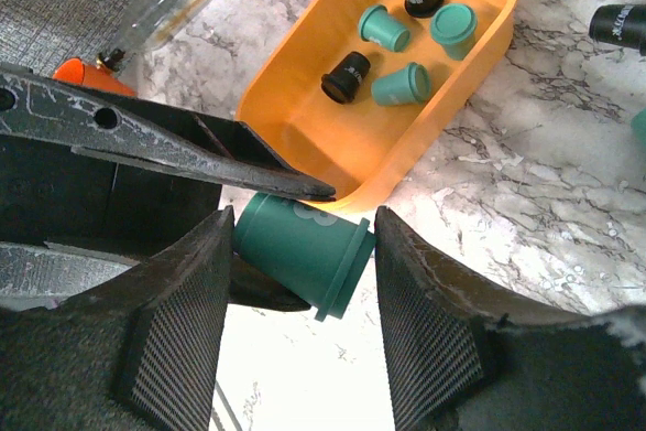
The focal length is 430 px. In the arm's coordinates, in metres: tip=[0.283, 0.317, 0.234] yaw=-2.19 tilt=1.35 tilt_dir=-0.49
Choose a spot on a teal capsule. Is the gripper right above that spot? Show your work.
Teal capsule: at (303, 249)
Going straight down, the gripper lands at: (294, 221)
Error right in the picture ≈ 0.008 m
Error up in the picture ≈ -0.014 m
Picture right, in the arm's axes = (cos(yaw), sin(yaw)) = (cos(-2.19), sin(-2.19)) = (-0.580, -0.814)
Picture up, in the arm's axes = (-sin(yaw), cos(yaw)) = (0.814, -0.580)
Move = error right × picture right + error up × picture up = 0.008 × (-0.580, -0.814) + (-0.014) × (0.814, -0.580) = (-0.016, 0.002) m
New position = tip + move = (0.283, 0.317) + (-0.016, 0.002) = (0.267, 0.319) m
Distance to move = √((-0.016)² + 0.002²) = 0.016 m
Lined up (within 0.02 m)? 0.016 < 0.02, so yes
